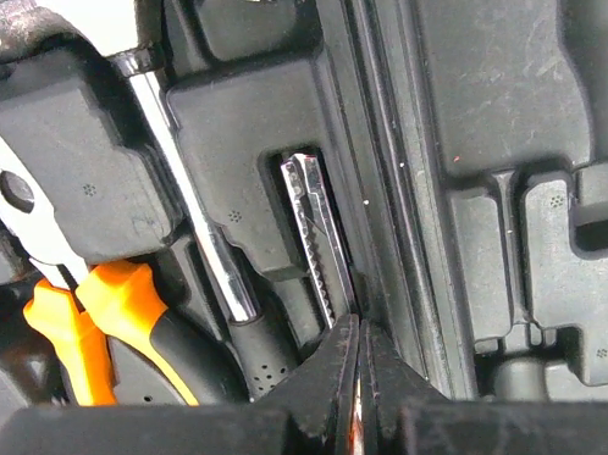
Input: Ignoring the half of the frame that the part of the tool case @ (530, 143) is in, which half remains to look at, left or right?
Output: left
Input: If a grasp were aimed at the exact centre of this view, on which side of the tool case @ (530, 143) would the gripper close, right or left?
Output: left
